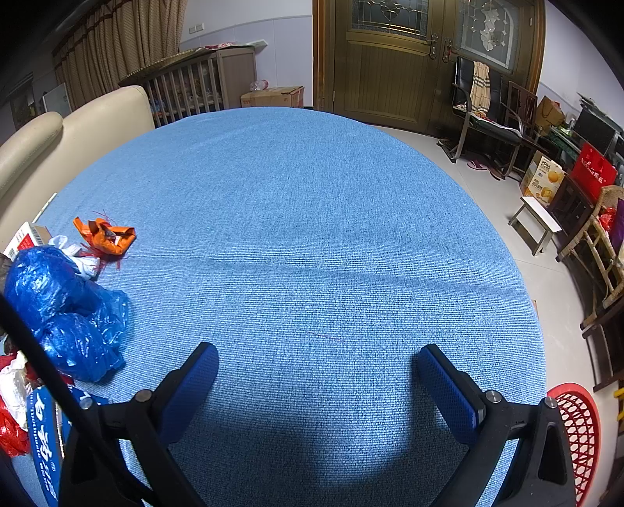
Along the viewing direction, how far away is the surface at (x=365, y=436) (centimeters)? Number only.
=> 8.7
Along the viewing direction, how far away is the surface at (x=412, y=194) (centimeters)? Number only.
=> 19.3
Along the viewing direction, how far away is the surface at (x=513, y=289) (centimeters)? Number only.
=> 13.0
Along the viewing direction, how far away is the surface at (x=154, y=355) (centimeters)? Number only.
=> 10.7
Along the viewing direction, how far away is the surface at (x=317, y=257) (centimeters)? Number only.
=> 14.8
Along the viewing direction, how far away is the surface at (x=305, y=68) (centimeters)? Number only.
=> 160.8
